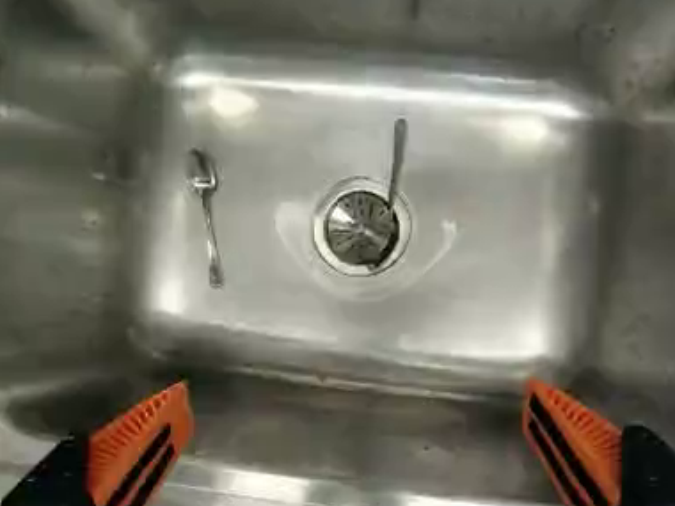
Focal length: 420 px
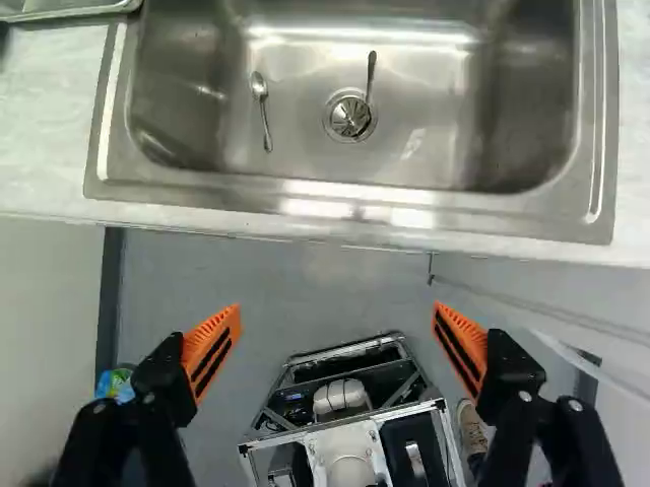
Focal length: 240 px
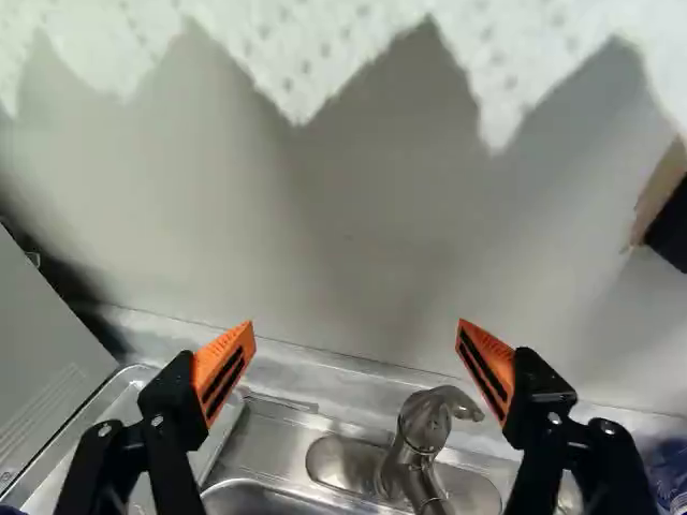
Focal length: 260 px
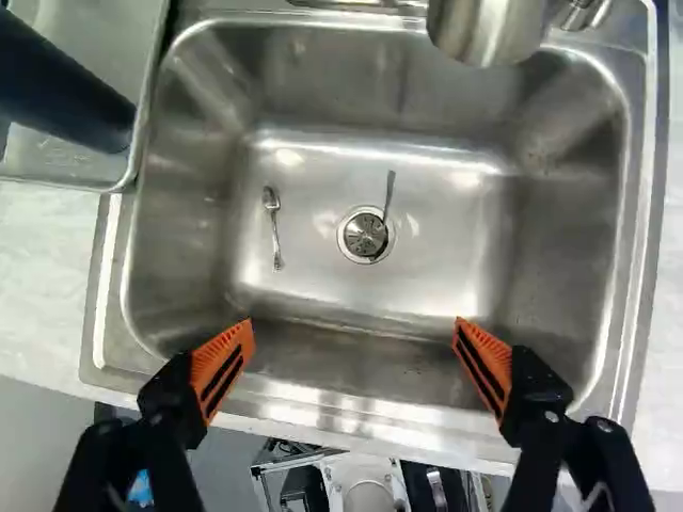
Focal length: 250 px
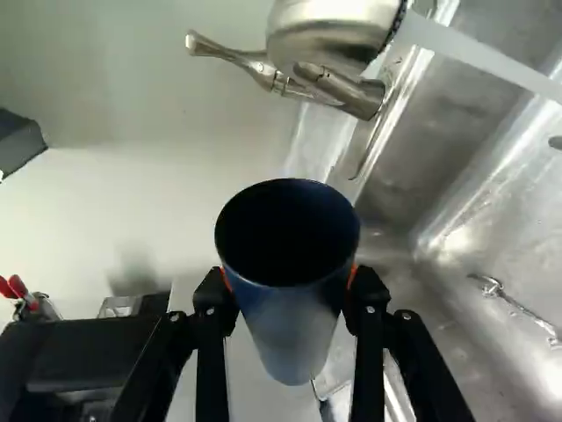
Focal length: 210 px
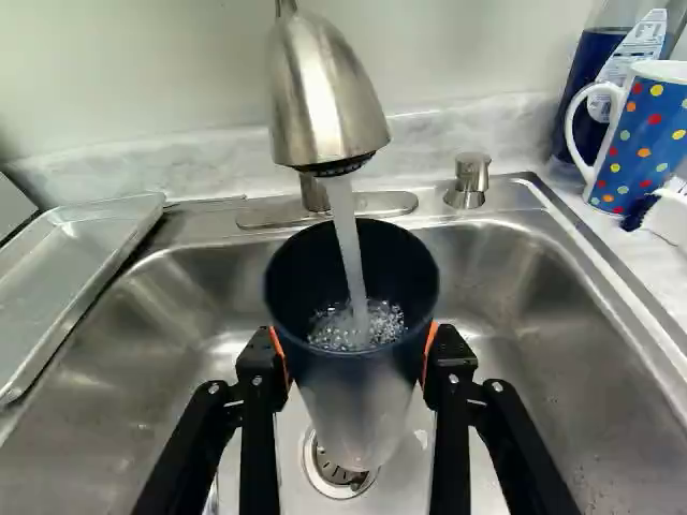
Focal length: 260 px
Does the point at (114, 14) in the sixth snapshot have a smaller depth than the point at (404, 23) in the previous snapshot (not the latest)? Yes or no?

No

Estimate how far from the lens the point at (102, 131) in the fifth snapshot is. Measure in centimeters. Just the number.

35.9

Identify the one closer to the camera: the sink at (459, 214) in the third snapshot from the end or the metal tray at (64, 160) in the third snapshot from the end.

metal tray

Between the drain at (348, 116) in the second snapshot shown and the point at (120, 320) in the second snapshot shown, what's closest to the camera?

drain at (348, 116) in the second snapshot shown

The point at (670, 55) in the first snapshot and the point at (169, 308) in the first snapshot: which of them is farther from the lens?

point at (169, 308) in the first snapshot

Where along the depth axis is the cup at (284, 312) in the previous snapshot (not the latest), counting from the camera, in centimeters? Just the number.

9.4

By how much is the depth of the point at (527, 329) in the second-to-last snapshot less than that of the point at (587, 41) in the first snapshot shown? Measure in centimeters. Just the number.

10.8

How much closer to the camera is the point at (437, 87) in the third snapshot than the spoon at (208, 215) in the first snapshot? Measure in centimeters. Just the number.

32.3

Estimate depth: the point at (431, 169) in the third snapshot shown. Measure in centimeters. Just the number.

21.2

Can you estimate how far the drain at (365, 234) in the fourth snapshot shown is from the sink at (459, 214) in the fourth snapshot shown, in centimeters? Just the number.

17.5

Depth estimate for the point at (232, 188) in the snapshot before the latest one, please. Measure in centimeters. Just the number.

48.8

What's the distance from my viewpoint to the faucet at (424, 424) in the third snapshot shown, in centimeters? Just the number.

23.0

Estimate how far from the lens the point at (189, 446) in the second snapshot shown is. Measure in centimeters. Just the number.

116.5

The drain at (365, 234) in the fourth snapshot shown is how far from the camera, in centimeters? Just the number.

48.2

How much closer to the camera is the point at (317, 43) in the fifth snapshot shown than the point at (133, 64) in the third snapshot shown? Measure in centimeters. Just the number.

9.9

